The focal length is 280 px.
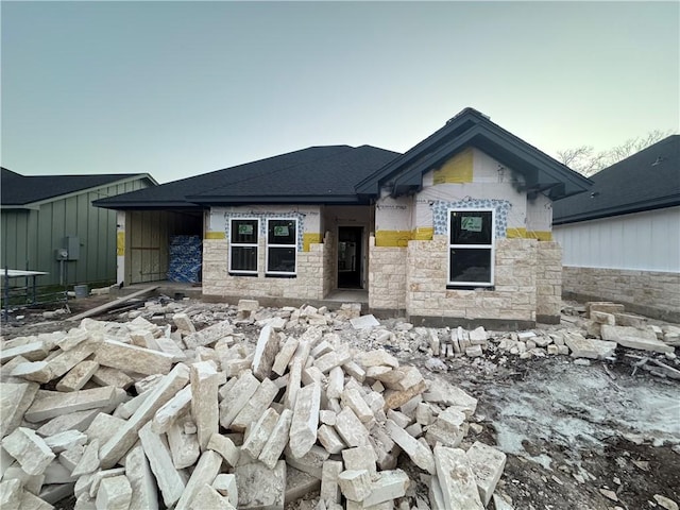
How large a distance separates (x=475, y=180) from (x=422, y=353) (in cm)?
434

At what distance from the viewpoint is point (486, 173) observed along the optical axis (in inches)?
268

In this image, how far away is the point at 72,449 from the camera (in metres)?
2.28

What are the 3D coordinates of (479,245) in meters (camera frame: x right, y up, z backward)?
(3.43, 0.22, -6.84)

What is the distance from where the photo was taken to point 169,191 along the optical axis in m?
10.9

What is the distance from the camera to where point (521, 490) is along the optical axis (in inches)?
94.9

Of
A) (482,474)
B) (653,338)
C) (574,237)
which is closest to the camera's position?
(482,474)

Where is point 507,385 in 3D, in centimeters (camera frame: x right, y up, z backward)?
(265, -206, -442)

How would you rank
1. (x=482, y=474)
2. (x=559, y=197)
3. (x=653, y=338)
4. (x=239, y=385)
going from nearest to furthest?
(x=482, y=474), (x=239, y=385), (x=653, y=338), (x=559, y=197)

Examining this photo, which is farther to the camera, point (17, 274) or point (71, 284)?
point (71, 284)

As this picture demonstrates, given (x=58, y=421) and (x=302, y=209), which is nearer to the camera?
(x=58, y=421)

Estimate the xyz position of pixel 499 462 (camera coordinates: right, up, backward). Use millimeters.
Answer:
(1440, -1870, -2510)

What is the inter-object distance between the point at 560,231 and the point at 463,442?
13122mm

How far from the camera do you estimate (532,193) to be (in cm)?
711

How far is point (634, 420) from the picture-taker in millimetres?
3510

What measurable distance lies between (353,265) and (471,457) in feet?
33.2

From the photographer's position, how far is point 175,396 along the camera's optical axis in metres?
2.51

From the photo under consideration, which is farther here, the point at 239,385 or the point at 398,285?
the point at 398,285

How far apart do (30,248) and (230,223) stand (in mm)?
10503

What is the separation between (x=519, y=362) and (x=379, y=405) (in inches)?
144

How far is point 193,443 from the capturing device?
7.39 feet

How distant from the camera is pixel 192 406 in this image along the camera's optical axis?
241 cm

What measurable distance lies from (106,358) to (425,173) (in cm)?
688
